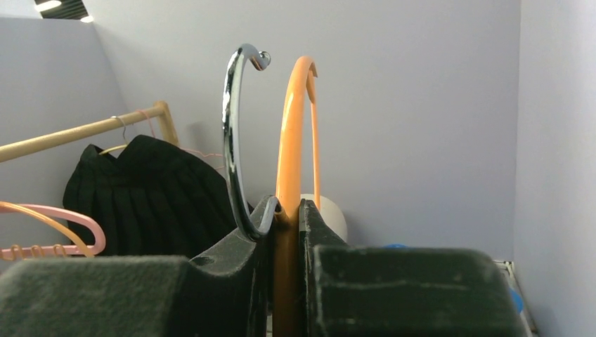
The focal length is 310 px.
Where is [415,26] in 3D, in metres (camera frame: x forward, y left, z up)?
(0.708, -0.262, 0.329)

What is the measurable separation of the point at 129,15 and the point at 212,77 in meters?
0.340

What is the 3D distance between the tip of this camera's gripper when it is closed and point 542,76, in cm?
62.6

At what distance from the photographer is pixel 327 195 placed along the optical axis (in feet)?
3.054

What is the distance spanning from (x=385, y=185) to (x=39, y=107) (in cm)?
99.6

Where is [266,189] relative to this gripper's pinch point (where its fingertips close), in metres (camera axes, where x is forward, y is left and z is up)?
(0.878, 0.120, -0.056)

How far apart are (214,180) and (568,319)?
2.606 ft

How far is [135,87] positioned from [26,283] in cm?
120.3

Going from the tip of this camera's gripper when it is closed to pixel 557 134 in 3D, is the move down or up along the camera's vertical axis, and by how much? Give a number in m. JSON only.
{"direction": "up", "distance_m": 0.073}

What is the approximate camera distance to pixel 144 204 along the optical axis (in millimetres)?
834

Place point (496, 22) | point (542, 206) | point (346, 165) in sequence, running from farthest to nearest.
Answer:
point (346, 165), point (496, 22), point (542, 206)

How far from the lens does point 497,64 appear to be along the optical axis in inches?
26.79

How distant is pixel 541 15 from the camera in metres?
0.543

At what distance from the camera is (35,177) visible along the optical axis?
0.815 m

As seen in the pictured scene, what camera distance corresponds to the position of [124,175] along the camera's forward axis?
0.791 m

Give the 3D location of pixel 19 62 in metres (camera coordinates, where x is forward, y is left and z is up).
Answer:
(0.802, 0.755, 0.279)

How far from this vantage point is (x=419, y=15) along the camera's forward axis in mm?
697

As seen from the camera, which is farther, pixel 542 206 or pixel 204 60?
pixel 204 60

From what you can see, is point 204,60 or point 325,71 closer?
point 325,71

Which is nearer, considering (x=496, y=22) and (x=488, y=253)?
(x=496, y=22)

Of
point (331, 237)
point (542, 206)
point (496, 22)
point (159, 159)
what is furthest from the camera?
point (159, 159)

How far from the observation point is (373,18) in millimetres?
731

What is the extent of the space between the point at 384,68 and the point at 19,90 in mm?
957

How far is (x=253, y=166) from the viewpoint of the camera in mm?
1012

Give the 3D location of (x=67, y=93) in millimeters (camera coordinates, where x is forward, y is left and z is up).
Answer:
(910, 711, 224)

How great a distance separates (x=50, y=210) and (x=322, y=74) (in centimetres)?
66.4

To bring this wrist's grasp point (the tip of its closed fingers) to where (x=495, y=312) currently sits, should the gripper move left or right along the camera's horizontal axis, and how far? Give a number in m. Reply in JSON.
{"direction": "right", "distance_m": 0.025}
